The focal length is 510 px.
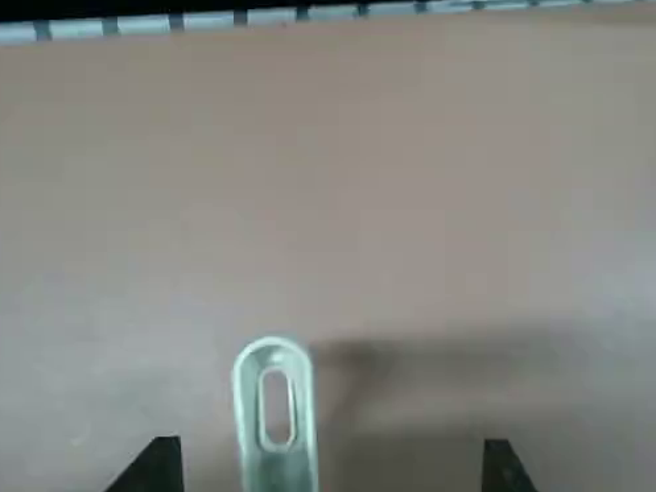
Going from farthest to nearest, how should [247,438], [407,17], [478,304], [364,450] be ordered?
[407,17] > [478,304] > [364,450] > [247,438]

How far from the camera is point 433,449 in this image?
0.30 metres

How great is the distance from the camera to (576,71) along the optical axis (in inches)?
14.32

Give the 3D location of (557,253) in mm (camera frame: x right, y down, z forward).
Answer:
(152, 5, 330)

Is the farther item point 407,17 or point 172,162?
point 407,17

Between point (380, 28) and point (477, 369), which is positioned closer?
point (477, 369)

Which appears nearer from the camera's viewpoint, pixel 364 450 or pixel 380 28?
pixel 364 450

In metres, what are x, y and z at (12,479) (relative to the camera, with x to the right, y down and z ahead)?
(-0.176, 0.131, 0.288)

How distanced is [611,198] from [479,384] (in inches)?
6.26

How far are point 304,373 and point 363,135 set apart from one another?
166 mm

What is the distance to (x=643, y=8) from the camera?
37.9 centimetres

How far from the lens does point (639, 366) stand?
312mm

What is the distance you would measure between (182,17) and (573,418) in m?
0.37

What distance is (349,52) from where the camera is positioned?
0.36 meters

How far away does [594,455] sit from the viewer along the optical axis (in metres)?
0.30

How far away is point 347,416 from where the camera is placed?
0.30 meters

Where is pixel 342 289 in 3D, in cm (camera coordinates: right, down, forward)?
(0.9, 2.8, 32.0)

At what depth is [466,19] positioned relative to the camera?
0.37m

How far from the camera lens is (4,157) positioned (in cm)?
33.6

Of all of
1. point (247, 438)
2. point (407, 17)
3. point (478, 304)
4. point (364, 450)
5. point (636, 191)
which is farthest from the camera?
point (407, 17)

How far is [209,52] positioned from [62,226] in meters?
0.15

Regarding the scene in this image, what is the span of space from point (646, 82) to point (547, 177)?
11.1 centimetres

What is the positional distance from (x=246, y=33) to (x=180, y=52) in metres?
0.05
